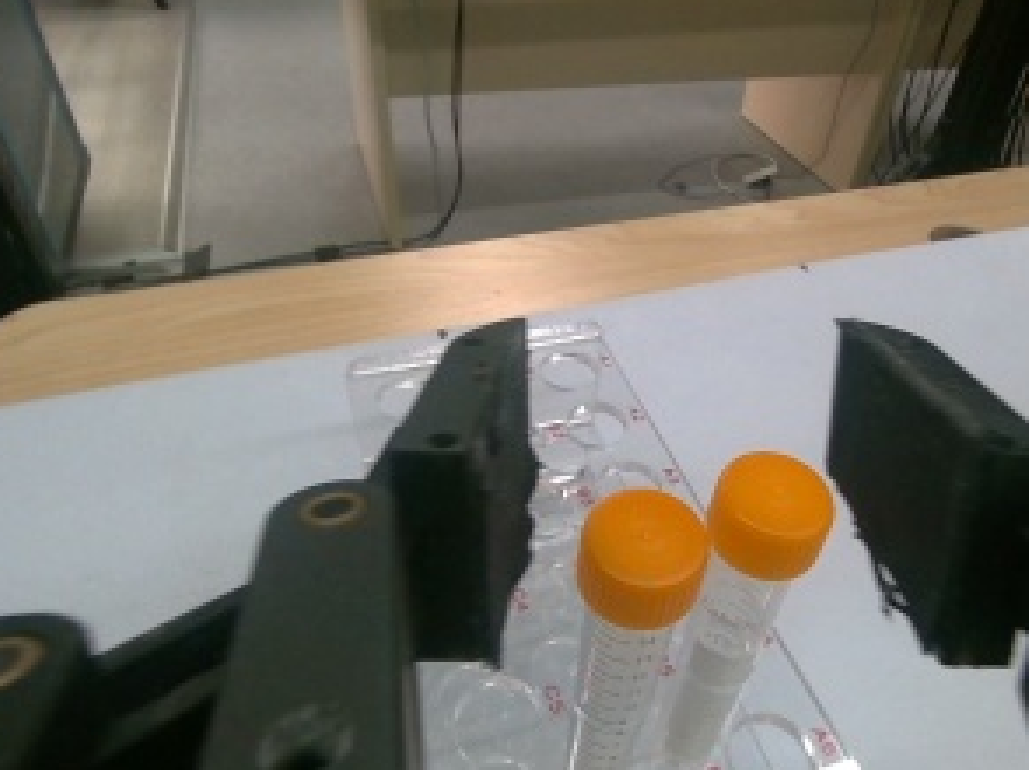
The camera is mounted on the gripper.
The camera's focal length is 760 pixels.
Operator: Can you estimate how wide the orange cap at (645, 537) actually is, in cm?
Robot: 2.0 centimetres, roughly.
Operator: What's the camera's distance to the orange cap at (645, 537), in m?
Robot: It's roughly 0.121 metres from the lens.
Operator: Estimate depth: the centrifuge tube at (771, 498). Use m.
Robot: Approximately 0.131 metres.
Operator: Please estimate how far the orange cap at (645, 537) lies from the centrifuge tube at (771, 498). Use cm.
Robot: I get 2.5 centimetres.
